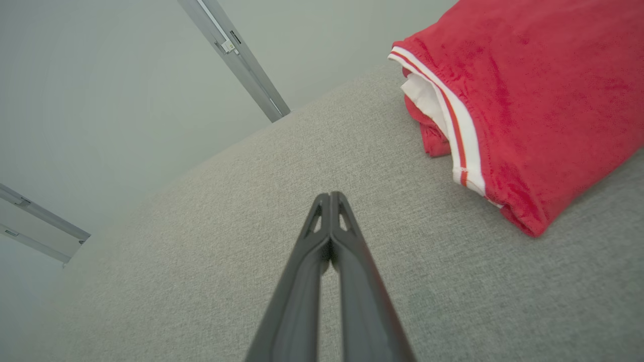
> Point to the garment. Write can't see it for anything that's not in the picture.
(x=529, y=100)
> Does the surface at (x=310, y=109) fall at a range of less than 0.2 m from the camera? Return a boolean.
false
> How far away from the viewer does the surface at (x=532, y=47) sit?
Around 0.157 m.
